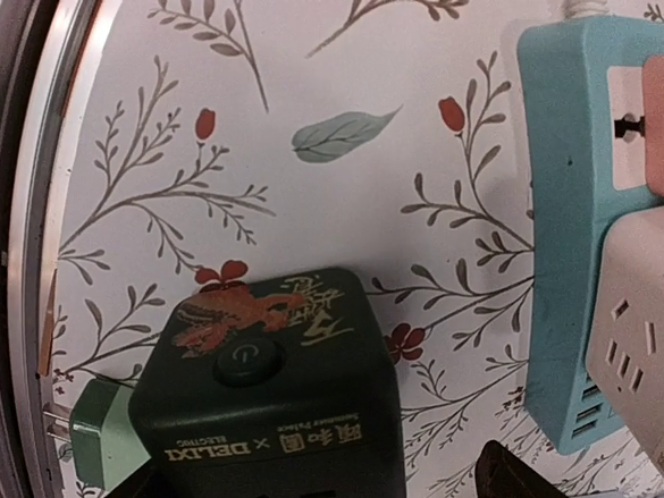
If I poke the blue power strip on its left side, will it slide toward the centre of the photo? no
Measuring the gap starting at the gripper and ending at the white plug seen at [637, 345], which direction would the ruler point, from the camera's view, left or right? right
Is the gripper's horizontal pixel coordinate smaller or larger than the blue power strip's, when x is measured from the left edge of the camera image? smaller
